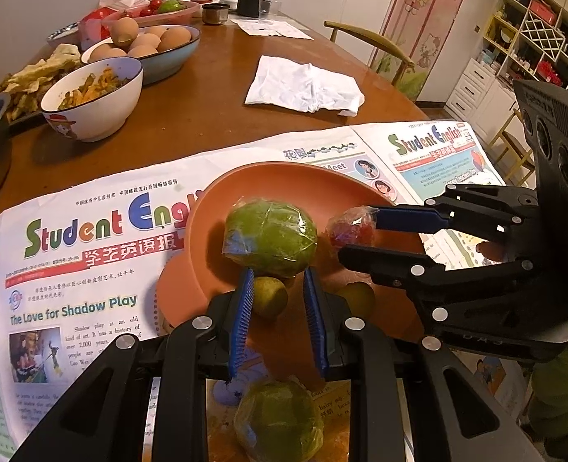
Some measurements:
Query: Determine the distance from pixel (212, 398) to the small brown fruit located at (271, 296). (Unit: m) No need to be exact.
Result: 0.07 metres
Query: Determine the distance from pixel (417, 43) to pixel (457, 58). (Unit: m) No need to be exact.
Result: 0.89 metres
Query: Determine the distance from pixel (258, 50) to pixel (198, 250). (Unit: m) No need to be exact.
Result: 0.41 metres
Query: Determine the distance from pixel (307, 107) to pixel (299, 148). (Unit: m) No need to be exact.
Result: 0.08 metres
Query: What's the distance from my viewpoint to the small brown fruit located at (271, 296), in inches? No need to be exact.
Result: 5 inches
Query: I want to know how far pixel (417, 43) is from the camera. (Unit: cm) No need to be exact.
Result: 135 centimetres
